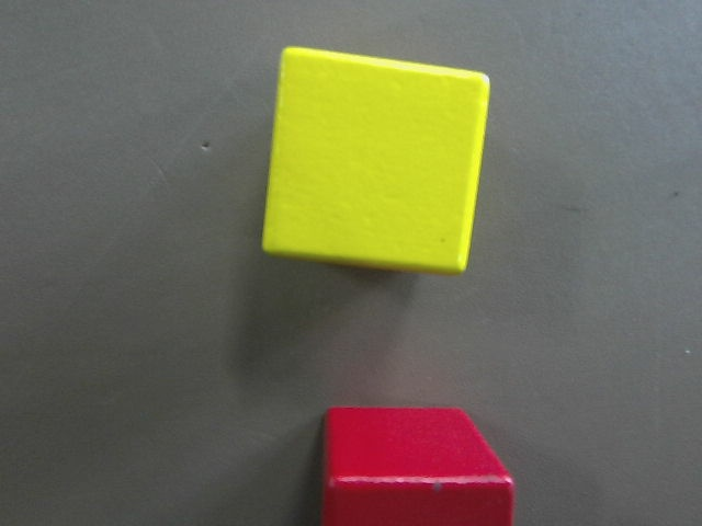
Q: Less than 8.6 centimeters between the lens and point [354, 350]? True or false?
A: false
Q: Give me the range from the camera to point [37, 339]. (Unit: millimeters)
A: 166 millimeters
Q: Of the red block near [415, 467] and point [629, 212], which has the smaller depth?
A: the red block near [415, 467]
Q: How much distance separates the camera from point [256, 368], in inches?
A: 6.7 inches
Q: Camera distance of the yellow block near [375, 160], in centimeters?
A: 11.8 centimeters
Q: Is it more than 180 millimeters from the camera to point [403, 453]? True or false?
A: false
